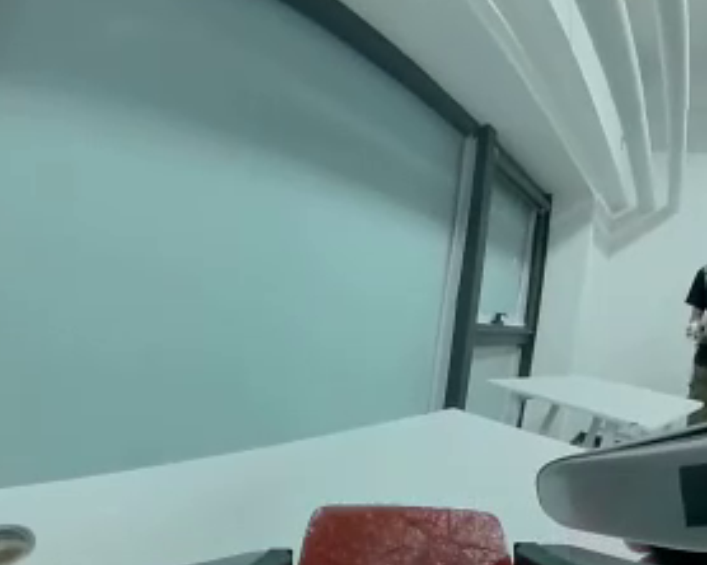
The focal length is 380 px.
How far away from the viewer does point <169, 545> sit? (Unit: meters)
around 0.268 meters
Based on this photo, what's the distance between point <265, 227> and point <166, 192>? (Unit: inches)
around 9.7 inches
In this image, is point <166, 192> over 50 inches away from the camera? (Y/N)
N
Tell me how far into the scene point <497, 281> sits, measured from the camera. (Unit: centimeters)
around 186.6 centimeters
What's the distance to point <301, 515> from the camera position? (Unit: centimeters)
around 34.2 centimeters
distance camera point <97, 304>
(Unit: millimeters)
around 678 millimeters
